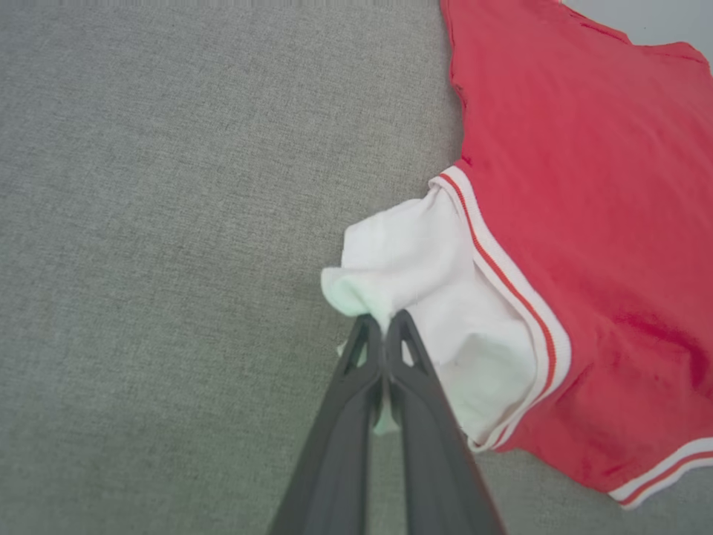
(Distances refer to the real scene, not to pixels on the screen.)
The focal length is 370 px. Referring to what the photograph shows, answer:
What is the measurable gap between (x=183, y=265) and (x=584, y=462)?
0.629 feet

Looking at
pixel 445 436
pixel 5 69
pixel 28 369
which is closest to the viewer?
pixel 445 436

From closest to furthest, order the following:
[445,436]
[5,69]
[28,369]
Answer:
[445,436] < [28,369] < [5,69]

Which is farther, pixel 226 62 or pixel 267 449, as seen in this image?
pixel 226 62

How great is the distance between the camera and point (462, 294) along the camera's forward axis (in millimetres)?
143

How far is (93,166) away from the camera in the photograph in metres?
0.169

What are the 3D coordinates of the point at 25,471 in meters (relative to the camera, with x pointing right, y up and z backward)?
(-0.120, -0.074, -0.136)

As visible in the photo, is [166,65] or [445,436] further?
[166,65]

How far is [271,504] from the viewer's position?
14.1 cm

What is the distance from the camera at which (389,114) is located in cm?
20.3

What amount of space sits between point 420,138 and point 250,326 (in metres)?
0.132

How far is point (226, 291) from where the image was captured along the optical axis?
6.25 inches

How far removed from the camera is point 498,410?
135 millimetres

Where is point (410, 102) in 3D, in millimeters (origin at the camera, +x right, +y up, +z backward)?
(31, 97, -209)

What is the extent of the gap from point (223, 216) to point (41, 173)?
0.081 meters

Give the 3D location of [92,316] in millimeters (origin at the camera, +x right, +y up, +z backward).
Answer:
(-104, -19, -151)

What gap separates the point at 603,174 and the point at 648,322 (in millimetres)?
89

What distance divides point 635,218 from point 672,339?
70 millimetres

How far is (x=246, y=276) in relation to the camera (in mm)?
161

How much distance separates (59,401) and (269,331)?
0.262ft

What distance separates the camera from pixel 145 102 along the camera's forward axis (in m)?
0.184

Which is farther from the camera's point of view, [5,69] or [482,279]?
[5,69]

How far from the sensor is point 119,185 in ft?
0.549
